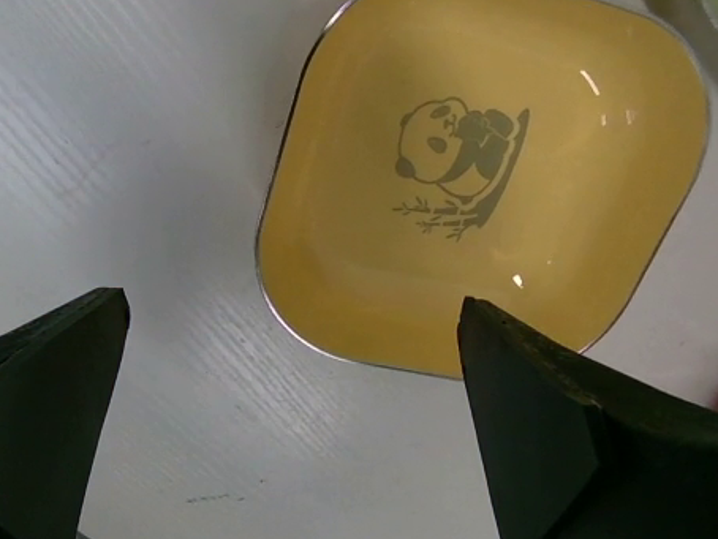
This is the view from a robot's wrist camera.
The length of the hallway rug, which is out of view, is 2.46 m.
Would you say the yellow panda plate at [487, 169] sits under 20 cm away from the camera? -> No
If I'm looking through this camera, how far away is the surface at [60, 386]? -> 11.2 cm
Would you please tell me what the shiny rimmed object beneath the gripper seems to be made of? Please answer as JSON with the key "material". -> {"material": "enamel-coated metal"}
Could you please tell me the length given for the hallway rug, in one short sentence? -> The hallway rug's length is given as 2.46 m.
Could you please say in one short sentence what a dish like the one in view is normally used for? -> It is normally used for holding or serving food.
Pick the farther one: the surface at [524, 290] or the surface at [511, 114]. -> The surface at [524, 290]
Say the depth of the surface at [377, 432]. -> 29.9 cm
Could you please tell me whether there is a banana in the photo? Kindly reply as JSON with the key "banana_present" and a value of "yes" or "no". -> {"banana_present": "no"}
